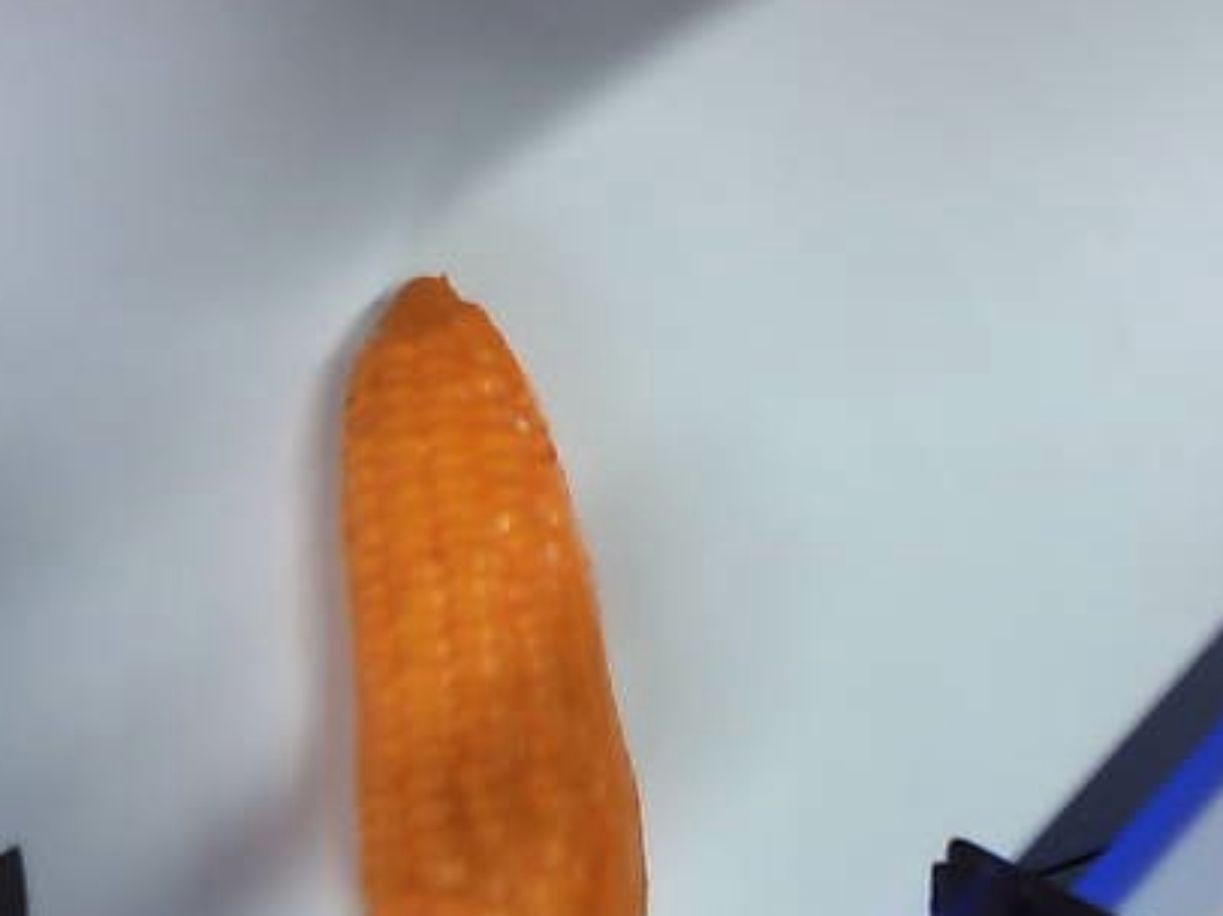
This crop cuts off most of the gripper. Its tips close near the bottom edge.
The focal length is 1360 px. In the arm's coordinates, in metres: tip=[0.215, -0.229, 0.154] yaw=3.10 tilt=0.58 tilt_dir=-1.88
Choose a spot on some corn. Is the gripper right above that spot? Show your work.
Corn: pixel (504, 884)
Going straight down, the gripper lands at: (392, 893)
Offset right in the picture ≈ 0.017 m
Offset up in the picture ≈ 0.002 m
Picture right, in the arm's axes = (cos(yaw), sin(yaw)) = (cos(3.10), sin(3.10)) = (-0.999, 0.042)
Picture up, in the arm's axes = (-sin(yaw), cos(yaw)) = (-0.042, -0.999)
Move = offset right × picture right + offset up × picture up = 0.017 × (-0.999, 0.042) + 0.002 × (-0.042, -0.999) = (-0.017, -0.001) m
Goal = tip + move = (0.215, -0.229) + (-0.017, -0.001) = (0.198, -0.230) m
Length of the move = √((-0.017)² + (-0.001)²) = 0.017 m
Lined up (within 0.02 m)? 0.017 < 0.02, so yes
